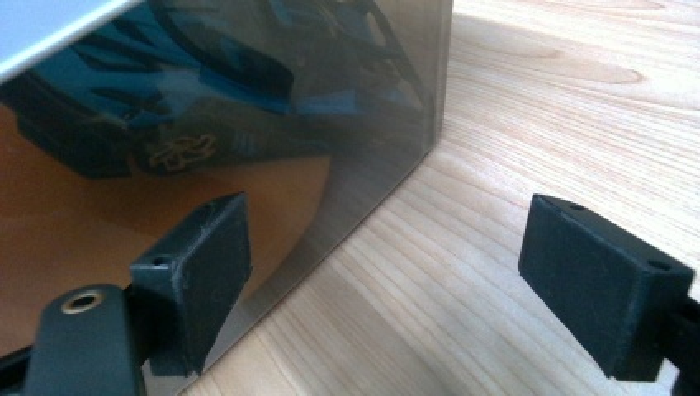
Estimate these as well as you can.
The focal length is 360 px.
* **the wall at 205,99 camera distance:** 84 mm.
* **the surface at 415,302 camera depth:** 138 mm.
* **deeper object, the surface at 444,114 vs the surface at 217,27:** The surface at 444,114.
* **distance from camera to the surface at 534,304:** 128 mm.
